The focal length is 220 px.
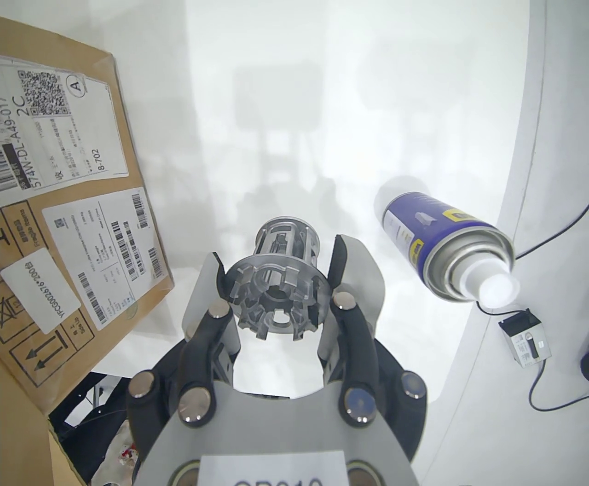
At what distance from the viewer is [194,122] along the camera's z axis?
0.19 metres

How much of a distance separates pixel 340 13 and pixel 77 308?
286mm

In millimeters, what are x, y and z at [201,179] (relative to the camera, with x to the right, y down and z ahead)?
(-84, -58, 209)

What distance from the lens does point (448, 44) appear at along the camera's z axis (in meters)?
0.14

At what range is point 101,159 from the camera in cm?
17.4

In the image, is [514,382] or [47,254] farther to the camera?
[514,382]

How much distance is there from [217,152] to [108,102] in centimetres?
9.8

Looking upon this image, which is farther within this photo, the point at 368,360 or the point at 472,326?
the point at 472,326

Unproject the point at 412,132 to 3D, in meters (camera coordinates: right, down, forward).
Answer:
(0.096, -0.086, 0.171)

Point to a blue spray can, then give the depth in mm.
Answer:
(437, 234), 117 mm

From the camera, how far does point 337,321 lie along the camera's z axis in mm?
80

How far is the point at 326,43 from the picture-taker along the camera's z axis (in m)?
0.15

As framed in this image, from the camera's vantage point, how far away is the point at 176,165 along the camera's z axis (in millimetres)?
207

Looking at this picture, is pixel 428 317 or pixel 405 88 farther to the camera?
pixel 428 317

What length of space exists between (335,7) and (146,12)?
0.481ft

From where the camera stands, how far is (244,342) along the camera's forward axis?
286 millimetres

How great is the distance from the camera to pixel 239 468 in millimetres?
45

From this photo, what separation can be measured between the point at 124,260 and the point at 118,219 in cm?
3.8
